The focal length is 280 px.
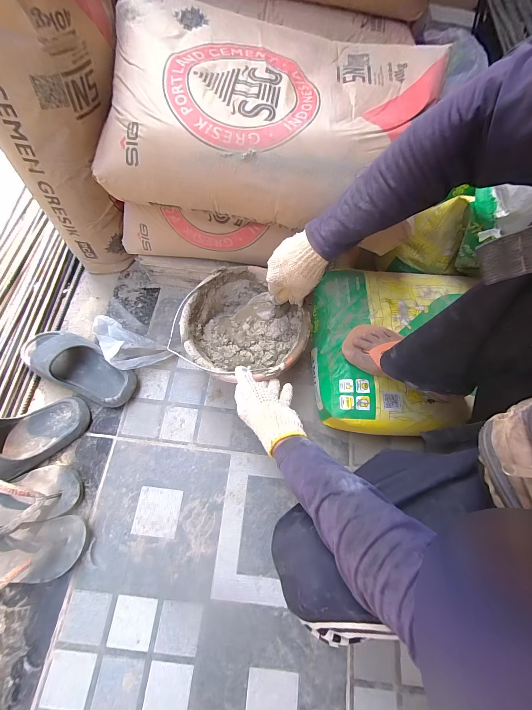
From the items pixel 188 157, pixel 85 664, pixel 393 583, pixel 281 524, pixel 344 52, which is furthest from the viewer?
pixel 344 52

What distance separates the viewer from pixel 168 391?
650 millimetres

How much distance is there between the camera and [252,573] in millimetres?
533

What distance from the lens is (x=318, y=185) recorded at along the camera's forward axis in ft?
1.47

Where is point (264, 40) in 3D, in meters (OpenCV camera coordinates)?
(-0.003, -0.574, 0.517)

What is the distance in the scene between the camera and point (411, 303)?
2.016 feet

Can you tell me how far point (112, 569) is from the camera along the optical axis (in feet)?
1.72

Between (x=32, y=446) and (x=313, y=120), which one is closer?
(x=313, y=120)

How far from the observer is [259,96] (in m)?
0.45

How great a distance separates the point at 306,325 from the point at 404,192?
26.6 cm

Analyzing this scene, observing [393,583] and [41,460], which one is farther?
[41,460]

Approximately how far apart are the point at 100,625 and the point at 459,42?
1.70m

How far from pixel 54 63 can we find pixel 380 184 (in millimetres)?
491

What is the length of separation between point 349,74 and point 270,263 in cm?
38.3

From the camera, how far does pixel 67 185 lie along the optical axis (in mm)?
539

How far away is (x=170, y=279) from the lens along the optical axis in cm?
72.2

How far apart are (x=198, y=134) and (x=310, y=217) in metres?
0.21

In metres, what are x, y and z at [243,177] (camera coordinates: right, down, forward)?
(-0.034, -0.277, 0.440)

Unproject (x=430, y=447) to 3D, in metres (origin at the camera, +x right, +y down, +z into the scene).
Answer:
(0.265, 0.149, 0.455)

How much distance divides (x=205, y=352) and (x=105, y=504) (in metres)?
0.36

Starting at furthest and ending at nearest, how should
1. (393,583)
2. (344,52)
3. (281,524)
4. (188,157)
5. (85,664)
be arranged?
(344,52) > (85,664) > (188,157) > (281,524) > (393,583)

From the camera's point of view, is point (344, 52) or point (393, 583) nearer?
point (393, 583)

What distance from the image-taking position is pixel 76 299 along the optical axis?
75.2cm
